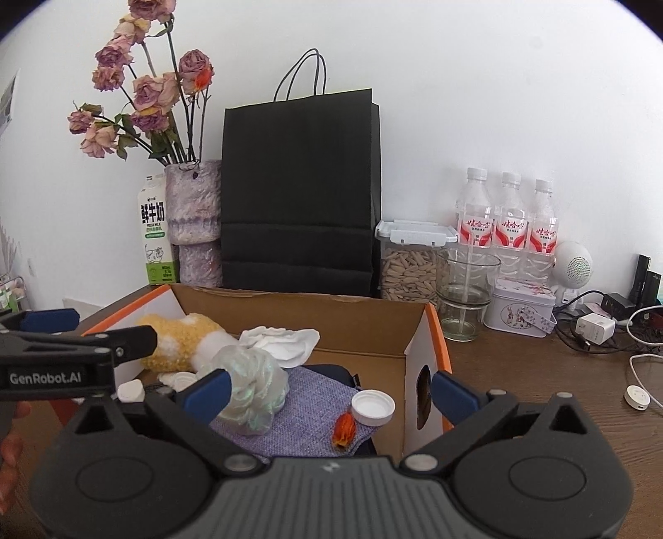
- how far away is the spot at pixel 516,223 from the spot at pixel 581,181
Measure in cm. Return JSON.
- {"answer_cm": 18.7}
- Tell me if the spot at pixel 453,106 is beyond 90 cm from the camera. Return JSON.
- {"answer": false}
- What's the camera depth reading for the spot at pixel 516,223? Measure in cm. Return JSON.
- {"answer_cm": 41.9}
